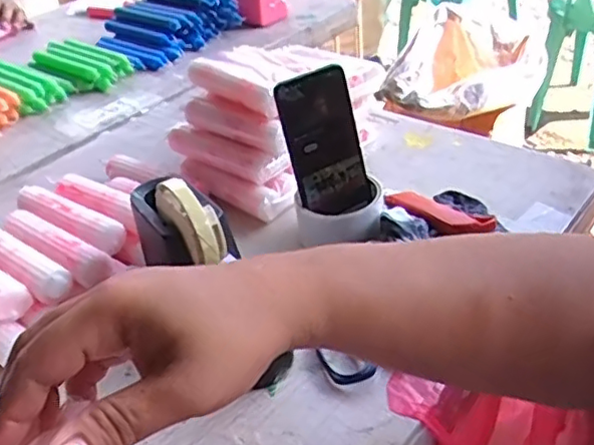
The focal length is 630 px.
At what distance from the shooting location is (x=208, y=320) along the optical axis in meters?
0.242

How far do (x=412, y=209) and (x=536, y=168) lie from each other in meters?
0.175

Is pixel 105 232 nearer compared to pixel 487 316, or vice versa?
pixel 487 316

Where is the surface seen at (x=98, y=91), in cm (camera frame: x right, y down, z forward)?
(-30.7, -20.3, 97.6)

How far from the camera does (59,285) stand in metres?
0.534

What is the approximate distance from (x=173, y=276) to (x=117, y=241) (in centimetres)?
36.0

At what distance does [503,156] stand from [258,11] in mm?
615

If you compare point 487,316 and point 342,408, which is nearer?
point 487,316

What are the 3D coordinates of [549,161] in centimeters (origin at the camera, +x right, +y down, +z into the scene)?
(27.9, -6.7, 69.3)

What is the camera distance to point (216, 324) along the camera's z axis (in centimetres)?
24.3

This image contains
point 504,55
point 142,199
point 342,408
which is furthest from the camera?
point 504,55

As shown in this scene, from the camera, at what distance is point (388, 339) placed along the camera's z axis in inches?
11.02

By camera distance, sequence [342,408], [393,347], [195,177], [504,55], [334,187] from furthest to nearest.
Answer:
1. [504,55]
2. [195,177]
3. [334,187]
4. [342,408]
5. [393,347]

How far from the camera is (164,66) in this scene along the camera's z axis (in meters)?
1.032

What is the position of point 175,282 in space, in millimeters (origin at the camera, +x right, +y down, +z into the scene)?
(-48, 24, 250)

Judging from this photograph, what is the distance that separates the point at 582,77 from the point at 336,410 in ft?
7.972

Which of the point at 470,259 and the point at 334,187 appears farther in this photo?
the point at 334,187

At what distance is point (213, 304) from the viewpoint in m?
0.246

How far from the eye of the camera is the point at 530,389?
12.30 inches

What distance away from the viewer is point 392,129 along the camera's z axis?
811mm

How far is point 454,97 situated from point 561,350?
1.169m

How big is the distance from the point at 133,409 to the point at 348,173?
1.383 ft

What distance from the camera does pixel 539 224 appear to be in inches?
24.48
